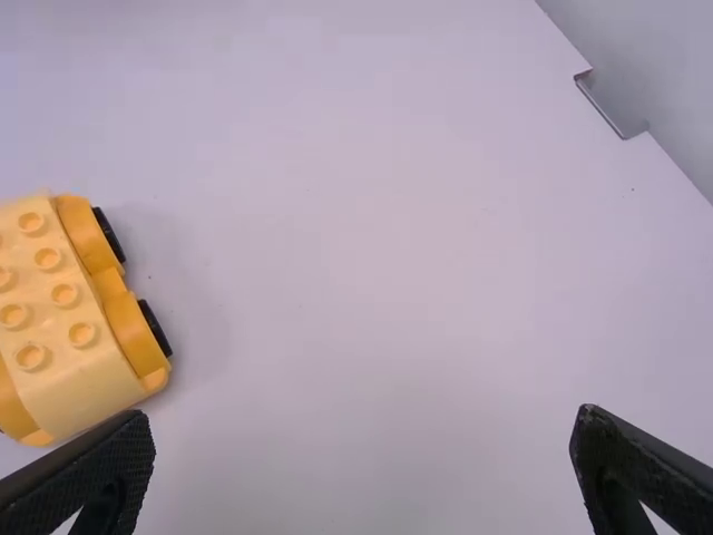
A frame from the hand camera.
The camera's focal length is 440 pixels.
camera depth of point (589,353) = 245 mm
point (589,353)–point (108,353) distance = 237 mm
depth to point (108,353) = 150 mm
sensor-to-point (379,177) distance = 257 mm
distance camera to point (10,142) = 213 mm
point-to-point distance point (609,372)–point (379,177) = 171 mm
